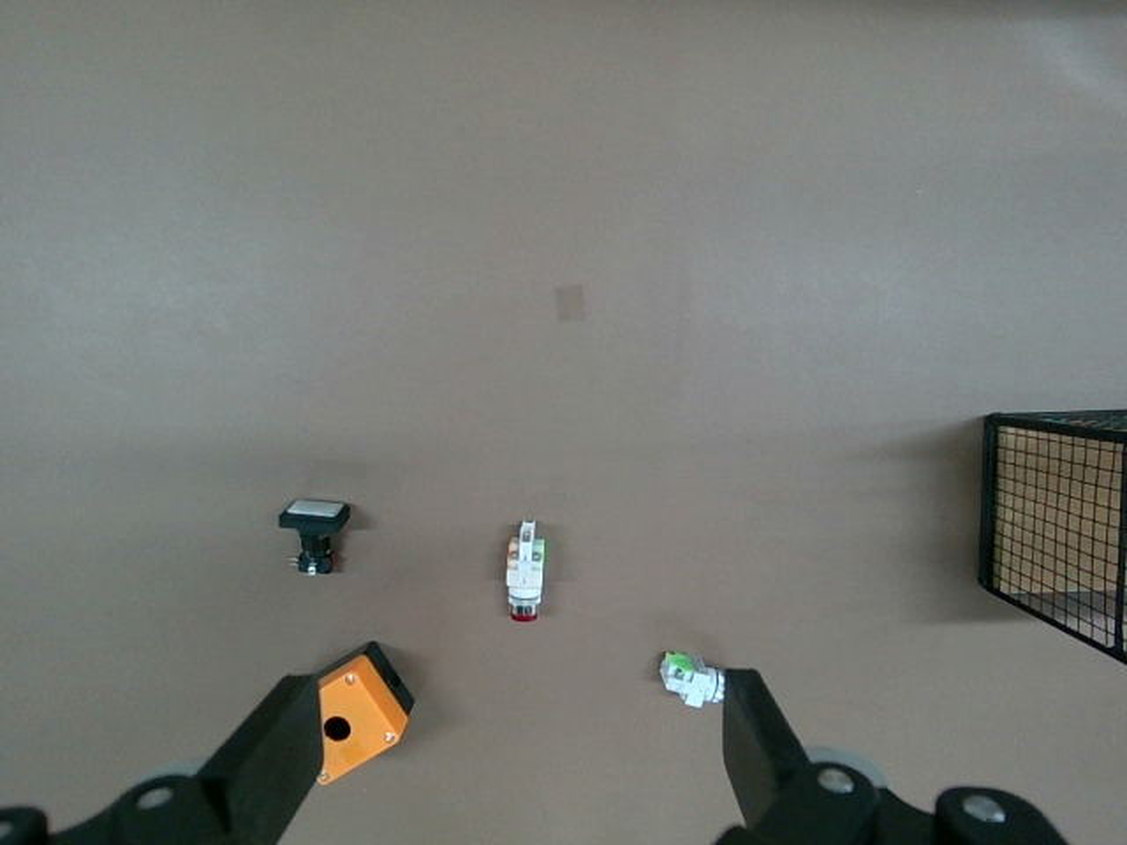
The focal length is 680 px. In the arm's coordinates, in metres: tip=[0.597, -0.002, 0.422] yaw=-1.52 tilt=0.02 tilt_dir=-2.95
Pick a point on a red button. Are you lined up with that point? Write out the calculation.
Red button: pixel (525, 573)
Where the gripper would land: (556, 446)
Error right in the image ≈ -0.027 m
Error up in the image ≈ -0.101 m
Image right, in the arm's axes = (cos(yaw), sin(yaw)) = (cos(-1.52), sin(-1.52)) = (0.051, -0.999)
Image up, in the arm's axes = (-sin(yaw), cos(yaw)) = (0.999, 0.051)
Move = error right × image right + error up × image up = -0.027 × (0.051, -0.999) + (-0.101) × (0.999, 0.051) = (-0.102, 0.022) m
New position = tip + move = (0.597, -0.002) + (-0.102, 0.022) = (0.495, 0.020) m
Length of the move = √((-0.102)² + 0.022²) = 0.104 m
Lined up (within 0.02 m)? 0.104 ≥ 0.02, so no
